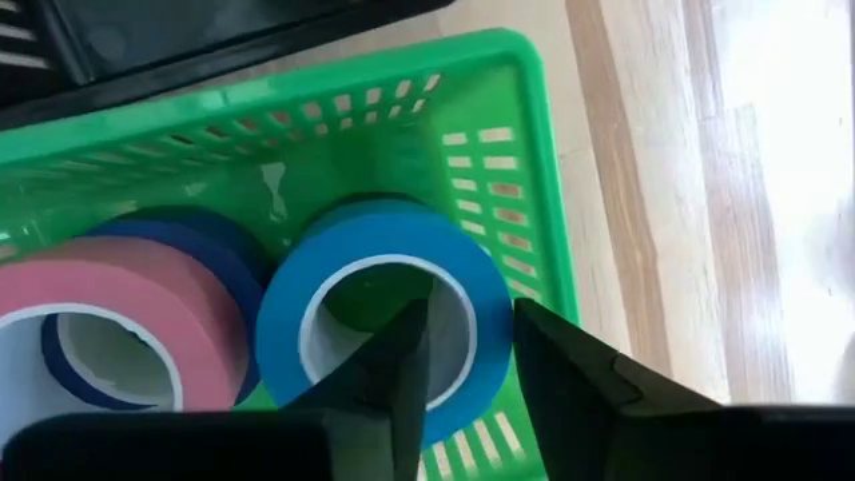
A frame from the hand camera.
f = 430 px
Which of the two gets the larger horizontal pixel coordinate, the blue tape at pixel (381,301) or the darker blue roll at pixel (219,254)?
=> the blue tape
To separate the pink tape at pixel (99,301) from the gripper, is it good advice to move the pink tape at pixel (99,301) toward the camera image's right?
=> no
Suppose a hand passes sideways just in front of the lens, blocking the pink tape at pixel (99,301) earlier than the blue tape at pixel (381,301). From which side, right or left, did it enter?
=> left
